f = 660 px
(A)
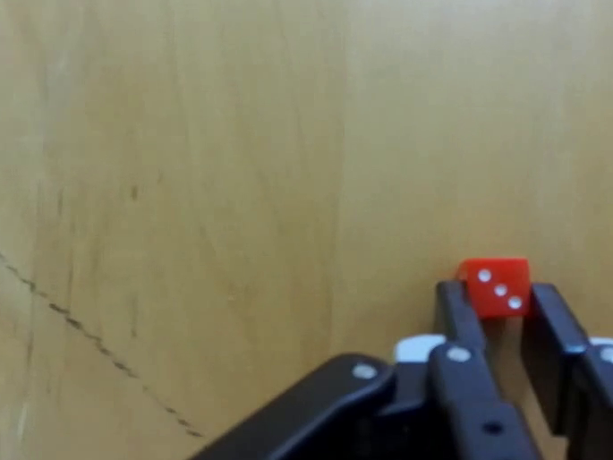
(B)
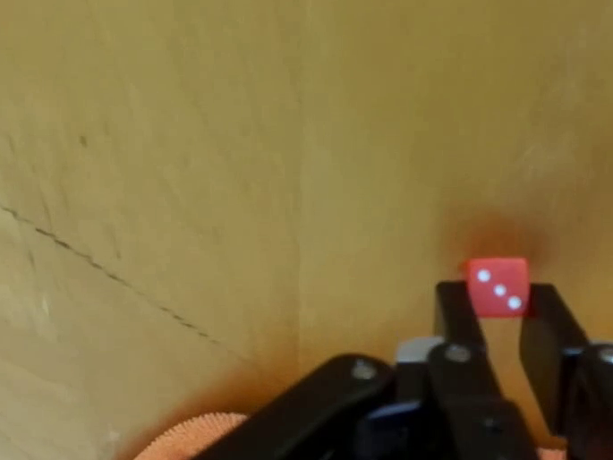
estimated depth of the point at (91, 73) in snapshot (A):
18.4 centimetres
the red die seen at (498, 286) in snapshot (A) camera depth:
16.3 centimetres
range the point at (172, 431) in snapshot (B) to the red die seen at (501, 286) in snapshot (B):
13.4 centimetres
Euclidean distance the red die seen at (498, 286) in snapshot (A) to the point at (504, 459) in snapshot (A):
8.1 centimetres
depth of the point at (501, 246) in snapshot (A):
17.6 centimetres
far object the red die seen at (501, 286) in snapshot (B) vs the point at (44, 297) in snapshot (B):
The point at (44, 297) in snapshot (B)
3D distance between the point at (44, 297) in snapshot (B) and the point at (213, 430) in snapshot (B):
6.8 centimetres
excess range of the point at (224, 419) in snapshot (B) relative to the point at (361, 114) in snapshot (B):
6.6 centimetres
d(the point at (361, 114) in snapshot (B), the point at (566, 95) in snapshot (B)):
4.6 centimetres
